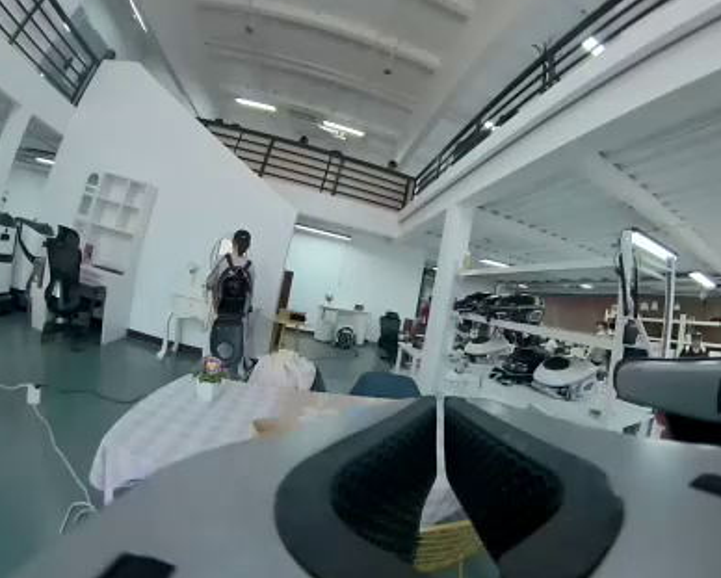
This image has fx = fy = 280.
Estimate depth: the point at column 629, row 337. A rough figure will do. approximately 0.9 meters
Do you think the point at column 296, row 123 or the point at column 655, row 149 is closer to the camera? the point at column 655, row 149
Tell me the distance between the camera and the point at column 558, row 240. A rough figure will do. approximately 3.7 meters
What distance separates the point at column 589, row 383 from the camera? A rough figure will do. approximately 1.4 meters
